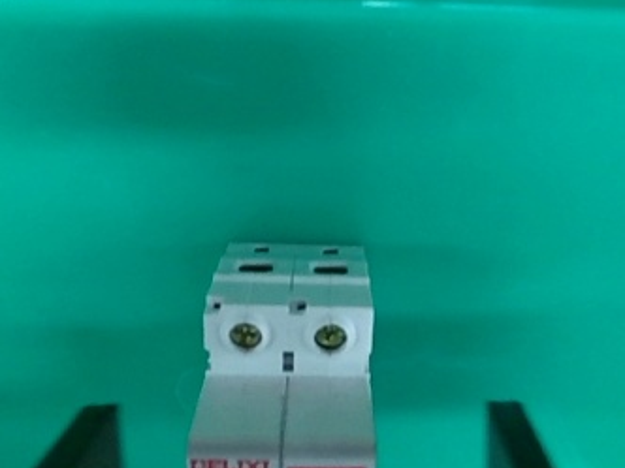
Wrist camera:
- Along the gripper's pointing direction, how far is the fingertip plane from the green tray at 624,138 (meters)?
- Estimated 0.031 meters.
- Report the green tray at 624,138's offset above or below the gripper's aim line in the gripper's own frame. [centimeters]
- The gripper should go 6.2 centimeters up.
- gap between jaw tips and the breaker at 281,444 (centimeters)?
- About 2.7 centimeters from the breaker at 281,444.
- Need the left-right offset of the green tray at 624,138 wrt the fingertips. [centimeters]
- Something like 8.2 centimeters right.
